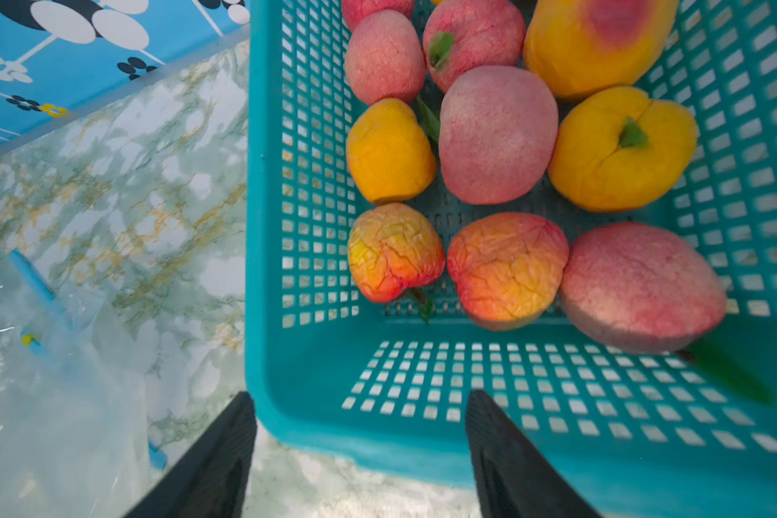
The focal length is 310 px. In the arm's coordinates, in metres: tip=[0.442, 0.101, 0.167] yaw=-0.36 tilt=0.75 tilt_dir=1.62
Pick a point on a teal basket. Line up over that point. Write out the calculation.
Teal basket: pixel (419, 394)
Going straight down, the gripper lands at: (411, 358)
Error right in the picture ≈ 0.009 m
Error up in the picture ≈ -0.012 m
Picture right, in the arm's axes = (cos(yaw), sin(yaw)) = (cos(-0.36), sin(-0.36)) = (0.936, -0.352)
Picture up, in the arm's axes = (-sin(yaw), cos(yaw)) = (0.352, 0.936)
Move = error right × picture right + error up × picture up = 0.009 × (0.936, -0.352) + (-0.012) × (0.352, 0.936) = (0.004, -0.014) m
New position = tip + move = (0.442, 0.101) + (0.004, -0.014) = (0.446, 0.087) m
Distance to move = √(0.004² + (-0.014)²) = 0.015 m
Already lined up (within 0.02 m)? 0.015 < 0.02, so yes
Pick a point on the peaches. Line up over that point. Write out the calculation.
Peaches: pixel (497, 136)
Going straight down, the gripper lands at: (411, 358)
Error right in the picture ≈ 0.055 m
Error up in the picture ≈ 0.113 m
Picture right, in the arm's axes = (cos(yaw), sin(yaw)) = (cos(-0.36), sin(-0.36)) = (0.936, -0.352)
Picture up, in the arm's axes = (-sin(yaw), cos(yaw)) = (0.352, 0.936)
Move = error right × picture right + error up × picture up = 0.055 × (0.936, -0.352) + 0.113 × (0.352, 0.936) = (0.091, 0.086) m
New position = tip + move = (0.442, 0.101) + (0.091, 0.086) = (0.533, 0.187) m
Distance to move = √(0.091² + 0.086²) = 0.125 m
Already lined up (within 0.02 m)? 0.125 ≥ 0.02, so no
